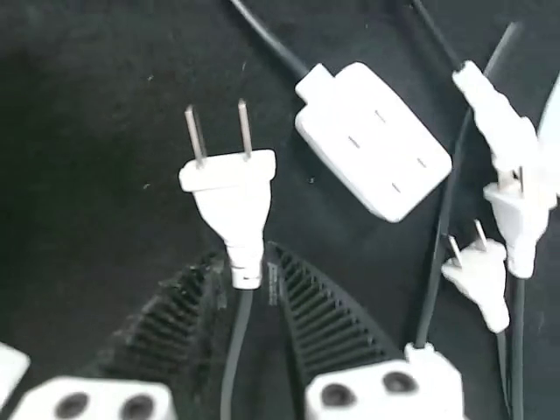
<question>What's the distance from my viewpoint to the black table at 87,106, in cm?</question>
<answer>13.3 cm.</answer>
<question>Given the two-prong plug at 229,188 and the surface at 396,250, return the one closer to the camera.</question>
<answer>The two-prong plug at 229,188.</answer>
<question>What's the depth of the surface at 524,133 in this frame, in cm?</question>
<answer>13.8 cm.</answer>
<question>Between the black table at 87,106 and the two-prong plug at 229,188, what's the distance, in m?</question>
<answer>0.065 m.</answer>
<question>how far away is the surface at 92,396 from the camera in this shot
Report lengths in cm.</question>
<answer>7.0 cm.</answer>
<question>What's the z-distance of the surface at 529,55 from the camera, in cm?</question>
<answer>14.5 cm.</answer>
